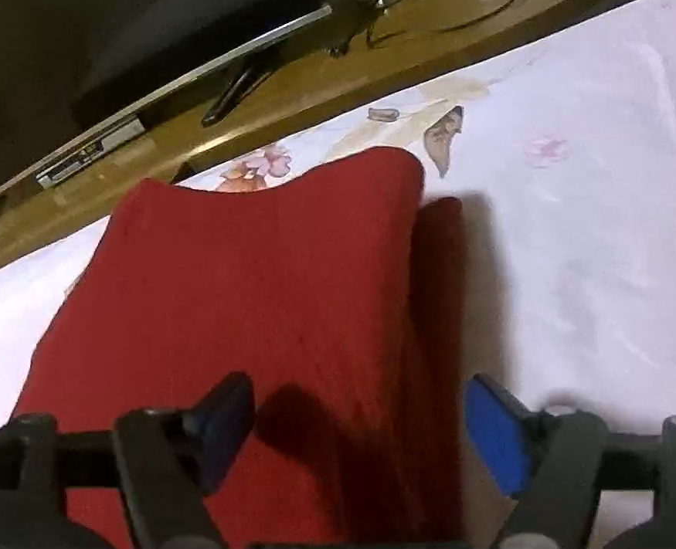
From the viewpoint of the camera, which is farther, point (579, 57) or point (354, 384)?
point (579, 57)

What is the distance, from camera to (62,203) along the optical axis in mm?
927

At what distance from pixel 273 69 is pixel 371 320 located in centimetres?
78.0

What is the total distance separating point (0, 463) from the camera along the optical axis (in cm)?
7.5

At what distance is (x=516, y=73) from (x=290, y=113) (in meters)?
0.415

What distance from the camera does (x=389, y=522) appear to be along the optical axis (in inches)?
5.03

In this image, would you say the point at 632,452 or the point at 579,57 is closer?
the point at 632,452

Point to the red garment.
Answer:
(260, 282)

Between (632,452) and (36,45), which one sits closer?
(632,452)

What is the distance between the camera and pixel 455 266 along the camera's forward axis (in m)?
0.237

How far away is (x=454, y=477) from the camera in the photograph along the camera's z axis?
166 mm

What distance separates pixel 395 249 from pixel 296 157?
0.774 ft

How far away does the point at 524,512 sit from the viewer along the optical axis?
6.5cm

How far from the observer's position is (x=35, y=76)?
2.782ft

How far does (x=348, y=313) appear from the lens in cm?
16.3

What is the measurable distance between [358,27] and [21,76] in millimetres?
593

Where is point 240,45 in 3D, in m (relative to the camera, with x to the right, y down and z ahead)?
(-0.152, -0.350, 0.818)

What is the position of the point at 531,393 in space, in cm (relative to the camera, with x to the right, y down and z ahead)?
(6.6, 4.1, 18.4)
